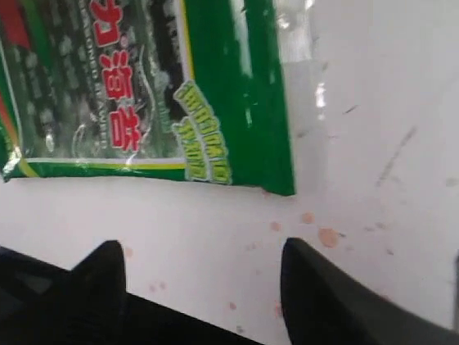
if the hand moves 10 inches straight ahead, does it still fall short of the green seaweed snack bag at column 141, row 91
no
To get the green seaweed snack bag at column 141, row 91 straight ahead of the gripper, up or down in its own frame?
up
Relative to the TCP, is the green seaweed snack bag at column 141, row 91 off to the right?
no
